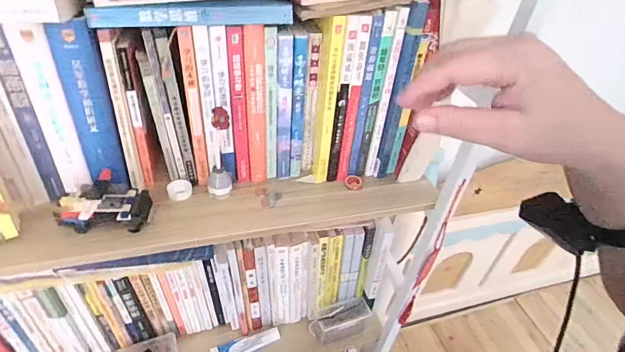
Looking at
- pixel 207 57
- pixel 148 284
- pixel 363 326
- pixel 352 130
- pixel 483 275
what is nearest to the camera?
pixel 207 57

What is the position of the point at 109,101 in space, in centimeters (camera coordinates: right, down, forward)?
(-22.3, -8.2, 41.2)

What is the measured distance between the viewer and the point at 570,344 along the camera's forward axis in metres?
1.12

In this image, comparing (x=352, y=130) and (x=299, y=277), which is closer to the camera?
(x=352, y=130)

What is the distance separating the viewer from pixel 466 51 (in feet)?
0.85

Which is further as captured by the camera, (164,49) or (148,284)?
(148,284)

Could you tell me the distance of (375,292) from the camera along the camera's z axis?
707mm

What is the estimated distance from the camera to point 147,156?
1.546ft

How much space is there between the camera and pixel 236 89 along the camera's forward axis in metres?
0.45

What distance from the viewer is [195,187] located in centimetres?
50.0

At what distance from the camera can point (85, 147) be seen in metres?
0.42

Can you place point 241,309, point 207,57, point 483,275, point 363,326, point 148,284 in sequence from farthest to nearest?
point 483,275 > point 363,326 > point 241,309 > point 148,284 > point 207,57

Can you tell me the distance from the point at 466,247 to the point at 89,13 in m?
1.00

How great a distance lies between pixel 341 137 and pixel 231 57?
17.6 cm

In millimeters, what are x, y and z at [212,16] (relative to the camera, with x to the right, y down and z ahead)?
(-103, -163, 387)

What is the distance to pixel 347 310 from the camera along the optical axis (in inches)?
29.87

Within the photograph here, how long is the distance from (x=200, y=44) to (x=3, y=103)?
206 mm

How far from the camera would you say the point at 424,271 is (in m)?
0.58

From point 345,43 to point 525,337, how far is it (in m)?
1.16

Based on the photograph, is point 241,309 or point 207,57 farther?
point 241,309

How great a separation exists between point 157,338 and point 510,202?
2.521ft

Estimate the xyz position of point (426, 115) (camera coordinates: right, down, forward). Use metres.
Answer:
(0.083, -0.044, 0.274)

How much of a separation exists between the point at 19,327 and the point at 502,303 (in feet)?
4.10
